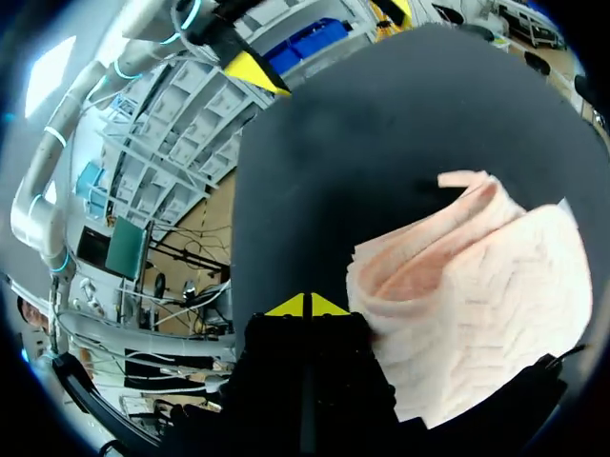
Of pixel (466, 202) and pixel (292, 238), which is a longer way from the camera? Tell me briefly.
That would be pixel (292, 238).
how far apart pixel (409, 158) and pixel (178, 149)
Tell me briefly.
That's roughly 225.7 centimetres.
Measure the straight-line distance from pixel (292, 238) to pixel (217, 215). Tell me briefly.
Roughly 194.9 centimetres in a straight line.
